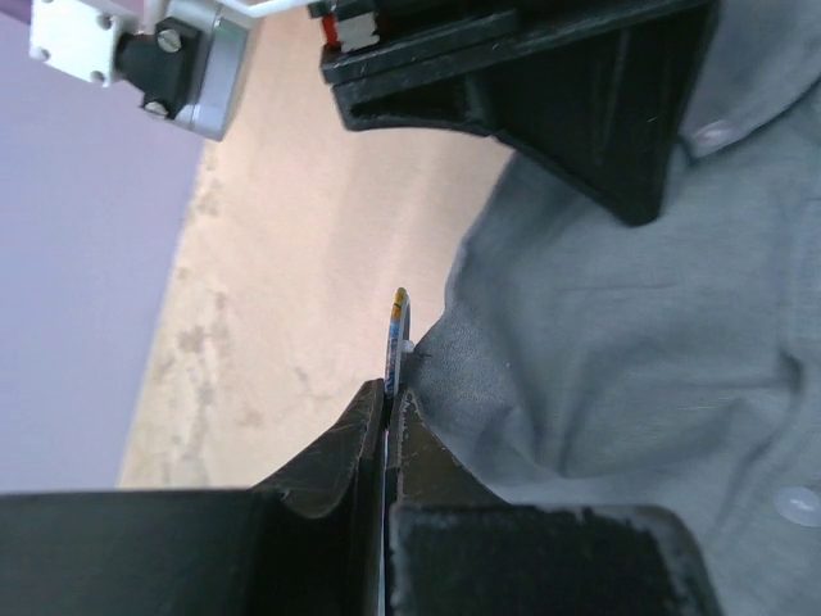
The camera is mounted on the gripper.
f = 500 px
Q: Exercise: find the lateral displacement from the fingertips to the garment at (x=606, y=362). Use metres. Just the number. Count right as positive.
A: 0.078
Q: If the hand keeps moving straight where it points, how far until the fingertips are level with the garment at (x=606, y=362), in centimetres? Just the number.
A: 2.8
